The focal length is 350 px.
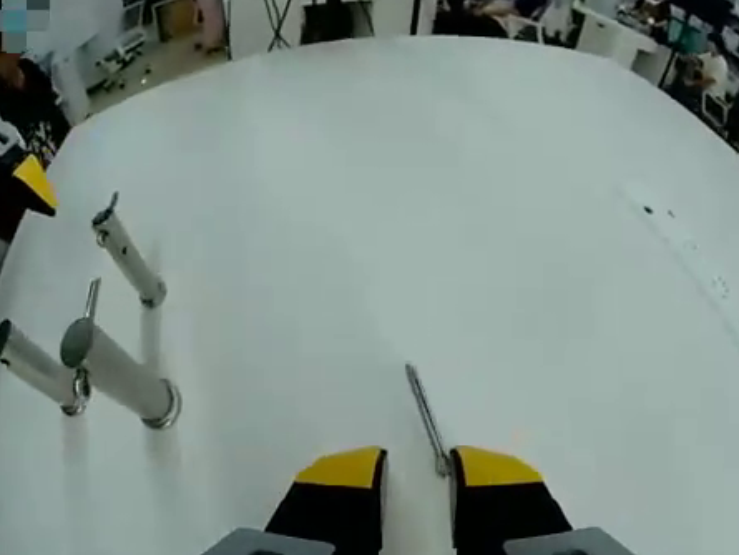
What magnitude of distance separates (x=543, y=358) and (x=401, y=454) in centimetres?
8.2

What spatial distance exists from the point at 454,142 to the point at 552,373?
0.197 meters

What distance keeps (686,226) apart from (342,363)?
31.5cm

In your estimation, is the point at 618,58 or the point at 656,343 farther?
the point at 618,58

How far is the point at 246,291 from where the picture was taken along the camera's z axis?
0.579 feet

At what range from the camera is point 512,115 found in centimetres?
30.7

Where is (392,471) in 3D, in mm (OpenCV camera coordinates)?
(8, 76, 123)

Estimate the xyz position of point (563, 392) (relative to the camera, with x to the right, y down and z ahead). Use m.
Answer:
(0.090, 0.054, 0.140)

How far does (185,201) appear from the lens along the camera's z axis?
22.4cm

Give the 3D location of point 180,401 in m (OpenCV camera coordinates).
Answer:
(-0.089, 0.056, 0.139)

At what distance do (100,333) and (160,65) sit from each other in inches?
169.21

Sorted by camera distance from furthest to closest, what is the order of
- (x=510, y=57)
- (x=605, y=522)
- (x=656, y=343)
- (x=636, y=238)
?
(x=510, y=57)
(x=636, y=238)
(x=656, y=343)
(x=605, y=522)

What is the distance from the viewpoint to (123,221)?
0.707ft

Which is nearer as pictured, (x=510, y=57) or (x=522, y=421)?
(x=522, y=421)

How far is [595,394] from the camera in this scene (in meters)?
0.138

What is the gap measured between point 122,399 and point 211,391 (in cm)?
4.4

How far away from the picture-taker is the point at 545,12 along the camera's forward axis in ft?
5.434

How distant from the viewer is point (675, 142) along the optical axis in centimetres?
33.7

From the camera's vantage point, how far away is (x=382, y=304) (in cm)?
17.1

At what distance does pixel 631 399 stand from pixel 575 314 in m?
0.057

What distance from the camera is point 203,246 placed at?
19.7cm

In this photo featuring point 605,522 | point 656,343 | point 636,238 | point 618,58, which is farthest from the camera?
point 618,58

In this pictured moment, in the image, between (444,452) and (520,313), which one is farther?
(520,313)
